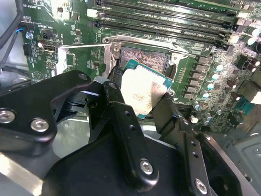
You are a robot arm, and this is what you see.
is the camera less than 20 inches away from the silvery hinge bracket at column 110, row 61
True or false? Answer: true
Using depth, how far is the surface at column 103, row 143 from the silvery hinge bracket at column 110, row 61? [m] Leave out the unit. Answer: 0.135
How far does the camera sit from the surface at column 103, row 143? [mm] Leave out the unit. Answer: 71
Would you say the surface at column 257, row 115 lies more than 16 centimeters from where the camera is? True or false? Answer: true
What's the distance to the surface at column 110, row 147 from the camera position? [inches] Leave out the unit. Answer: 2.8
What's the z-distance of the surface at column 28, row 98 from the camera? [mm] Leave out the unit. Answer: 68
